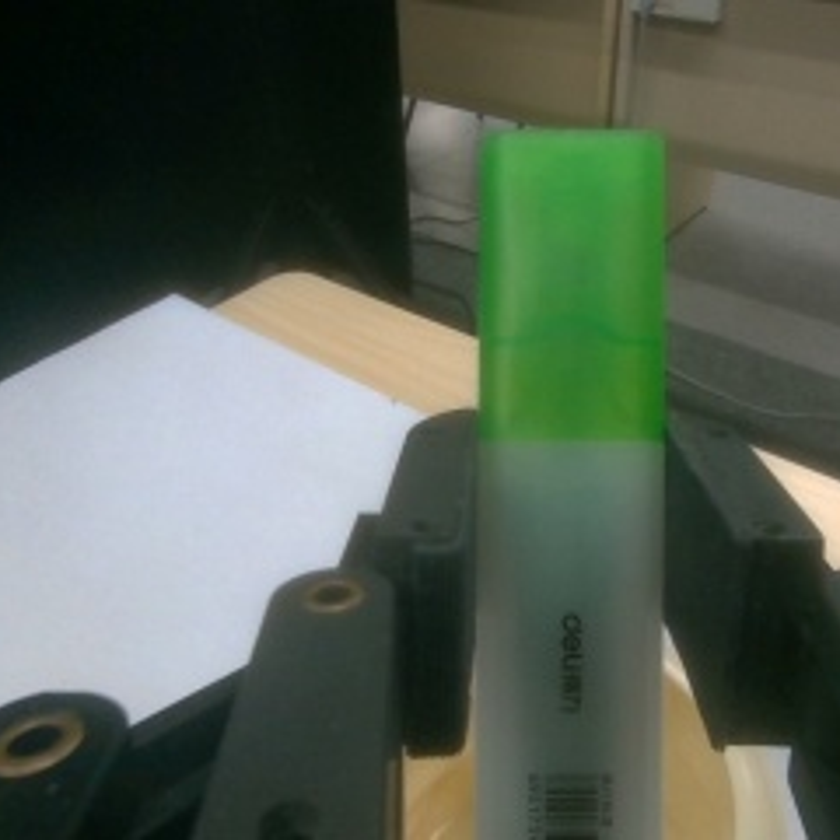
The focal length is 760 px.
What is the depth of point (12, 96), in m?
0.857
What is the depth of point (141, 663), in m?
0.292
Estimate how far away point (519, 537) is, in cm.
8.0
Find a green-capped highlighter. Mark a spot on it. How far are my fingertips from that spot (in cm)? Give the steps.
Where the fingertips would meet: pixel (559, 464), depth ≈ 11.2 cm
Green-capped highlighter: pixel (568, 523), depth ≈ 7.9 cm
Forward = object depth - fingertip depth = 7.9 - 11.2 = -3.3 cm
Right of the fingertips ≈ -0.2 cm
Down from the fingertips ≈ 0.4 cm
Total distance = √(forward² + right² + down²) = √((-3.3)² + (-0.2)² + 0.4²) = 3.3 cm
